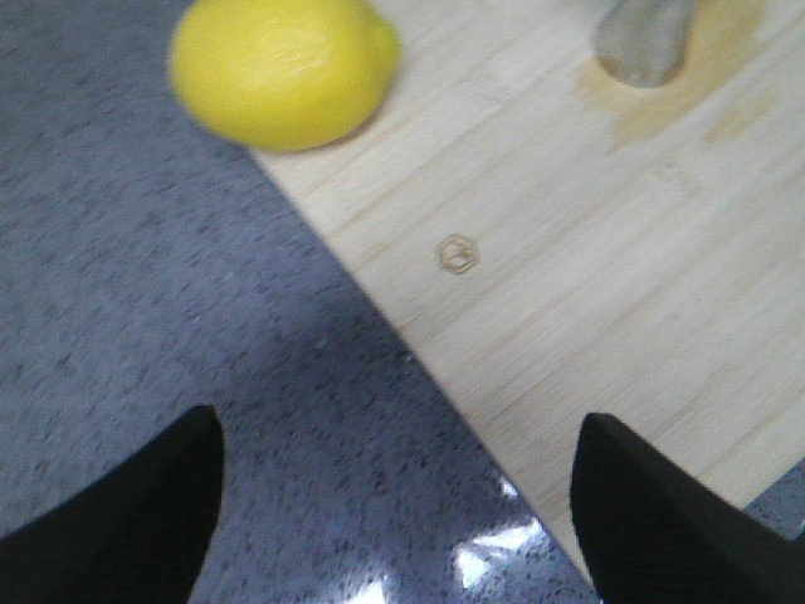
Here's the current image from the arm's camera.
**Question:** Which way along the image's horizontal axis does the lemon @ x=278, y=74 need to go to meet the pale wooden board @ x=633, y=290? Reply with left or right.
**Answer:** right

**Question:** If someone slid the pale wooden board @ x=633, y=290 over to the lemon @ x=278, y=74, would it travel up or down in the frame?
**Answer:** up

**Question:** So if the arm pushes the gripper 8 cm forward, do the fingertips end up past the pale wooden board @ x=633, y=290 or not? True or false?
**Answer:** false

